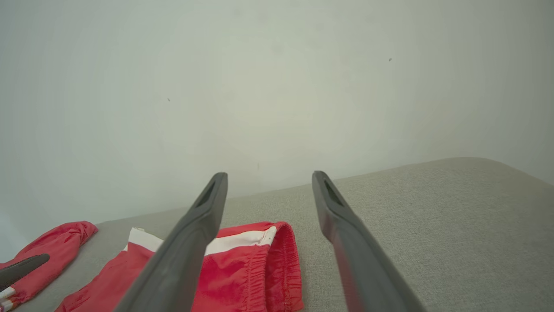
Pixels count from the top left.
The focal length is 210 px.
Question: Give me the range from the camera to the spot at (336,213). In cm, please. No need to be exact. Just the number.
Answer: 8

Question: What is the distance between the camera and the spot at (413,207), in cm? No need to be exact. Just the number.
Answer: 31

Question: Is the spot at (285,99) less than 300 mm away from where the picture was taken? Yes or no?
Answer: no

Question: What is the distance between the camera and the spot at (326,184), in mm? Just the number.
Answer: 101

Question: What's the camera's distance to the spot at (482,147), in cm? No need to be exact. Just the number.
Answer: 56

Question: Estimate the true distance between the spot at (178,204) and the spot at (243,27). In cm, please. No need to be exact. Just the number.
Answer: 56

